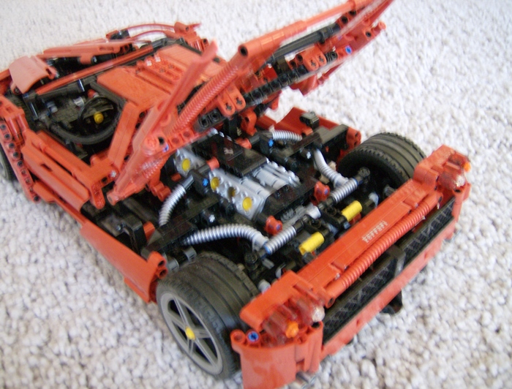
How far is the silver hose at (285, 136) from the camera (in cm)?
41.9
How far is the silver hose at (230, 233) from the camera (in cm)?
33.8
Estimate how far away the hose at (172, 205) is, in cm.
35.8
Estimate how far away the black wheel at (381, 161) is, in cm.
40.7
